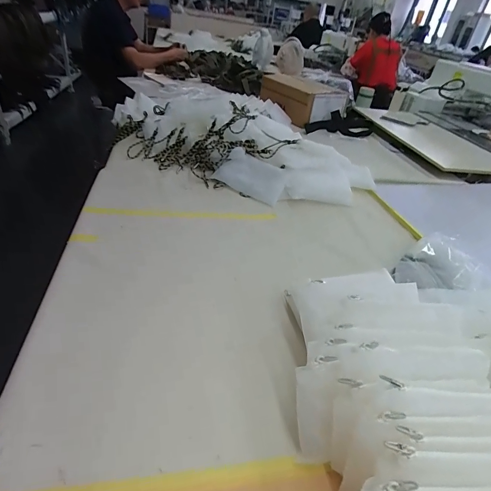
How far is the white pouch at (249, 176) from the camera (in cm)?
90.7
